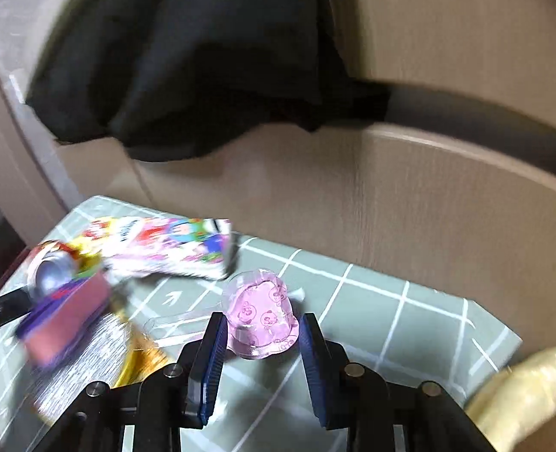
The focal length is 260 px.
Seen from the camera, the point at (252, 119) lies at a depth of 160mm.
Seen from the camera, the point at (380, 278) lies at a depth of 184mm.
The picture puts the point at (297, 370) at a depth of 144mm.
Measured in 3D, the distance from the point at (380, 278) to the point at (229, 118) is 154mm.
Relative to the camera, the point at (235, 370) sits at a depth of 150mm.
